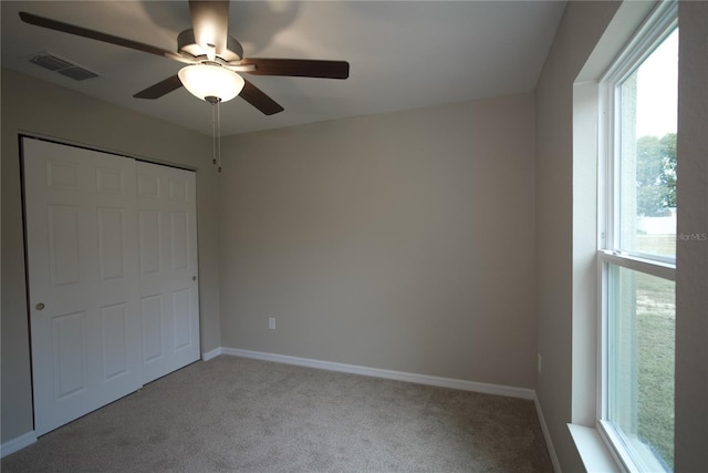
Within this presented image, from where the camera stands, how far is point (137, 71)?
2.09m

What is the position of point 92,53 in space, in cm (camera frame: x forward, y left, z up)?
(188, 159, 111)

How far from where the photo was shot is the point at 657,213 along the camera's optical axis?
1.02m

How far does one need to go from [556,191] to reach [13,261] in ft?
11.2

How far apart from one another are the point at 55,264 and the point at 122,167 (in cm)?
92

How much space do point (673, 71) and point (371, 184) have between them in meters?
2.19

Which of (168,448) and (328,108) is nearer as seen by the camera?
(168,448)

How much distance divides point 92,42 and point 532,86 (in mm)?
2916

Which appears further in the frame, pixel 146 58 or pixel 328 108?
pixel 328 108

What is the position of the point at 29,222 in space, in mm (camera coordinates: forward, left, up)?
(2113, 2206, 98)

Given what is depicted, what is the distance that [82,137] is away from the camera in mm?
2408

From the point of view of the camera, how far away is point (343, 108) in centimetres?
279

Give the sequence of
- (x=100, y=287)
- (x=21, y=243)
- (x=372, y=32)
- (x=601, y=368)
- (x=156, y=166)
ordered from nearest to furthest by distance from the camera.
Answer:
(x=601, y=368) → (x=372, y=32) → (x=21, y=243) → (x=100, y=287) → (x=156, y=166)

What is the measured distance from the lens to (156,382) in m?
2.90

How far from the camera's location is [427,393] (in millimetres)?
2650

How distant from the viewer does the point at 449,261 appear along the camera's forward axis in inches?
107

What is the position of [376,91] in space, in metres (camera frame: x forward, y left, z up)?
(2.44, -0.18, 1.14)

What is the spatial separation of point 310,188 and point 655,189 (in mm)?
2638

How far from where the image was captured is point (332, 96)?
2549 mm

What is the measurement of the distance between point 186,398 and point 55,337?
1.05 metres

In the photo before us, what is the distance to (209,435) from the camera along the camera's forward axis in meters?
2.12

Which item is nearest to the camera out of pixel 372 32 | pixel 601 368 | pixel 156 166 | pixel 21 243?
pixel 601 368
